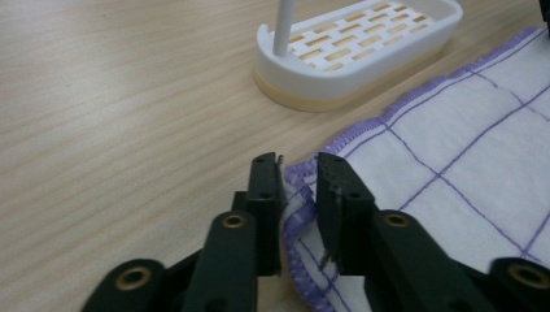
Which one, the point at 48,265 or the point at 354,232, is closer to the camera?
the point at 354,232

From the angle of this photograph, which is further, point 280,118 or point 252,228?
point 280,118

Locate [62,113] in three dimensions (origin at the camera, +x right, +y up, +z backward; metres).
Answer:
(-0.109, 0.022, -0.144)

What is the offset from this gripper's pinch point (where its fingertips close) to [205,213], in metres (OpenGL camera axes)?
(-0.039, -0.017, -0.005)

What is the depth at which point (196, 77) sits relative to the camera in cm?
17.1

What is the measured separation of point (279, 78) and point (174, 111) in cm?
5.9

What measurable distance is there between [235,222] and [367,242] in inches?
1.37

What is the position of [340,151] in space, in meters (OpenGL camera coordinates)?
(0.030, 0.002, -0.131)

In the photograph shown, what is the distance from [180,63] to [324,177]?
13.4cm

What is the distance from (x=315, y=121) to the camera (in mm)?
157

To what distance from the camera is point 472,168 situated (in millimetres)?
134

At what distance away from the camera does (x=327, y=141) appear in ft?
0.48

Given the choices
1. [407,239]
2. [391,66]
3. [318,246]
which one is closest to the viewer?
[407,239]

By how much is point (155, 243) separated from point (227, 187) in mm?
37

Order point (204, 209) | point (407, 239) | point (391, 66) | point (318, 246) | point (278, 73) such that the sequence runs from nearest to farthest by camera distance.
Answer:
point (407, 239)
point (318, 246)
point (204, 209)
point (278, 73)
point (391, 66)

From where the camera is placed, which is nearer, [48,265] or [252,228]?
[252,228]

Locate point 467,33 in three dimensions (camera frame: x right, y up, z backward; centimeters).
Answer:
(16.2, 10.3, -23.5)

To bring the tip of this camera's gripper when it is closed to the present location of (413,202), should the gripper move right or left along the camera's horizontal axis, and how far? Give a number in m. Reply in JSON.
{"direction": "right", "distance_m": 0.046}

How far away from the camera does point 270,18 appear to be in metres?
0.22

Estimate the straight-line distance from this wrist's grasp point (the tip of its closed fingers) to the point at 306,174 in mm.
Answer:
3

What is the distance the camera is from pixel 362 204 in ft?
0.24

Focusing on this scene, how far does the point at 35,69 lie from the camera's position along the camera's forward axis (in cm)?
16.2

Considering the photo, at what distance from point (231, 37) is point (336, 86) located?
0.10 m

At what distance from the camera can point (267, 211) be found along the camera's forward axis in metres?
0.07

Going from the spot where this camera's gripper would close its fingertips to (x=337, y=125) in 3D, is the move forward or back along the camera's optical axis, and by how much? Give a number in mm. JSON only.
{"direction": "forward", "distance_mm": 43}

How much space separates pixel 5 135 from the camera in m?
0.13

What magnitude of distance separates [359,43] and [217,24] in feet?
0.34
